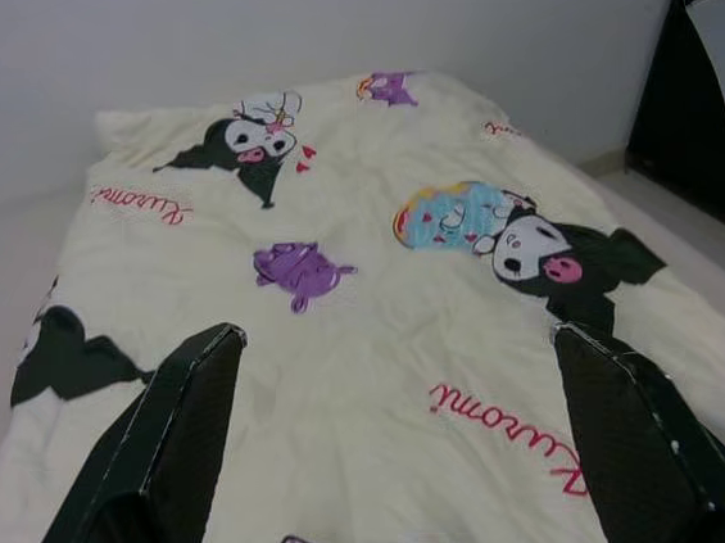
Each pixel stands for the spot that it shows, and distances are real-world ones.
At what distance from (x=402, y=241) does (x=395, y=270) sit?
4.7 centimetres

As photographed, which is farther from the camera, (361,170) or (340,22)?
(340,22)

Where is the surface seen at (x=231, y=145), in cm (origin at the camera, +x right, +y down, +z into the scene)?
(-19.4, -18.6, 78.9)

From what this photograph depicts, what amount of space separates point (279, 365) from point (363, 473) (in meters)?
0.135

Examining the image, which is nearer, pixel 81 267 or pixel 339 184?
pixel 81 267

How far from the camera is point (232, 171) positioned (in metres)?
0.748

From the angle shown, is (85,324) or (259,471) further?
(85,324)

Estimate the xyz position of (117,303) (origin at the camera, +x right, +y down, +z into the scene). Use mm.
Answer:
(-253, 34, 543)

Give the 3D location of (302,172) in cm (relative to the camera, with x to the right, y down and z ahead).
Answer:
(-8.3, -13.6, 73.4)

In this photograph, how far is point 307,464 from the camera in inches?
16.05

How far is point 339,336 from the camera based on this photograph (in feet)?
1.687

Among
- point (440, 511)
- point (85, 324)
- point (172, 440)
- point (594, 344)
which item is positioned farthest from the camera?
point (85, 324)

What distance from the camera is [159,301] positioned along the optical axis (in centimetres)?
55.1

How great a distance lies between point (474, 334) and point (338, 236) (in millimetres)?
212

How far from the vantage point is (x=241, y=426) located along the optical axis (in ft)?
1.430

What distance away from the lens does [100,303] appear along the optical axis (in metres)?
0.542

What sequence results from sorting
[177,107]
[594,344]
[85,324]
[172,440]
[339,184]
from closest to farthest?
1. [172,440]
2. [594,344]
3. [85,324]
4. [339,184]
5. [177,107]

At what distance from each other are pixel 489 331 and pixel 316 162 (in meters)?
0.370

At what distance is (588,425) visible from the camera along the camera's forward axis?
3.75 inches

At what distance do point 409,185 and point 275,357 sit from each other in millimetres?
311

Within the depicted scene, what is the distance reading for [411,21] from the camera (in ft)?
2.932

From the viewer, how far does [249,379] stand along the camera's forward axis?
0.474m

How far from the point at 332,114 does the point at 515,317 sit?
0.459 metres
